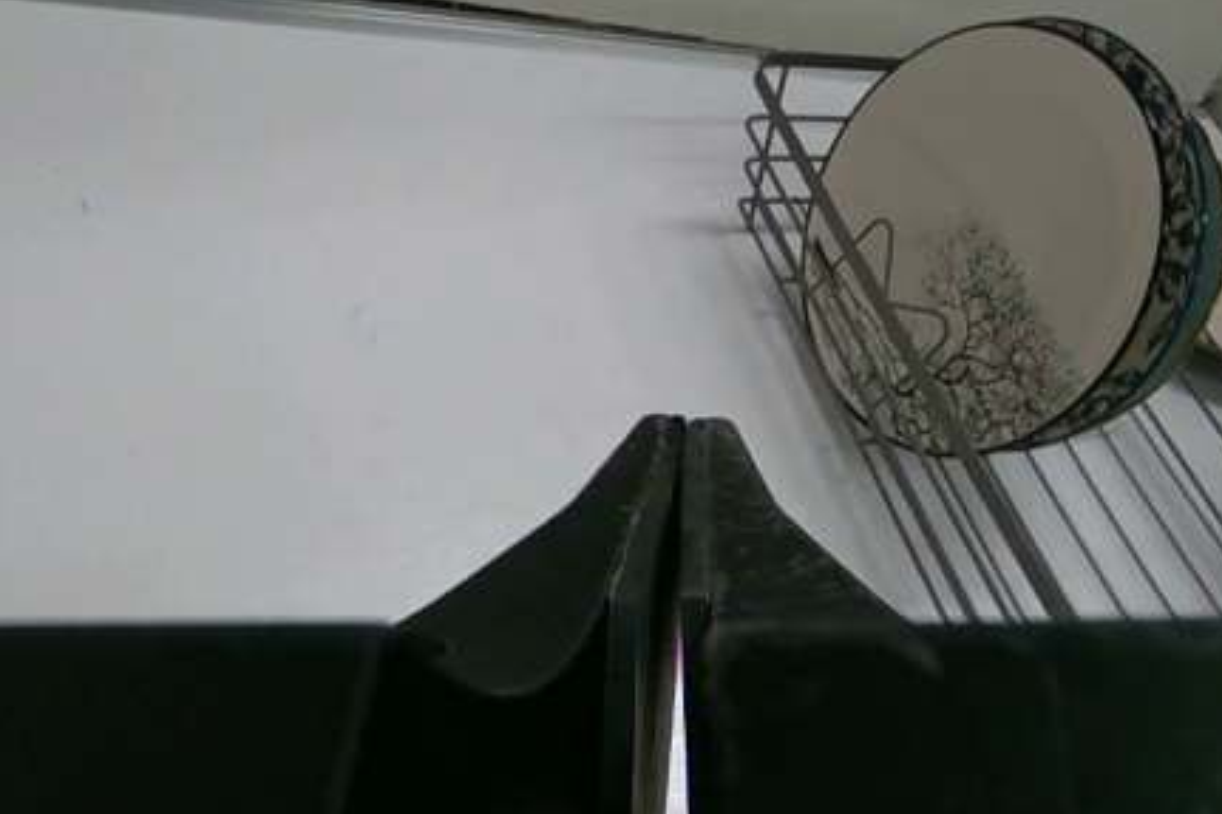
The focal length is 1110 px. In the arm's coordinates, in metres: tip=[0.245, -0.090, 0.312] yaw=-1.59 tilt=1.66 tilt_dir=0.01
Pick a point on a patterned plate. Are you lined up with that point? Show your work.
Patterned plate: at (1022, 182)
Where the gripper would land if it went straight down: below the picture
Gap right in the picture: about 0.206 m
Gap up in the picture: about 0.310 m
Picture right, in the arm's axes = (cos(yaw), sin(yaw)) = (cos(-1.59), sin(-1.59)) = (-0.019, -1.000)
Picture up, in the arm's axes = (-sin(yaw), cos(yaw)) = (1.000, -0.019)
Move = gap right * picture right + gap up * picture up = 0.206 * (-0.019, -1.000) + 0.310 * (1.000, -0.019) = (0.306, -0.212) m
Goal = tip + move = (0.245, -0.090) + (0.306, -0.212) = (0.551, -0.302) m
Distance to move = sqrt(0.306^2 + (-0.212)^2) = 0.372 m
Lined up (within 0.02 m)? 0.372 >= 0.02, so no
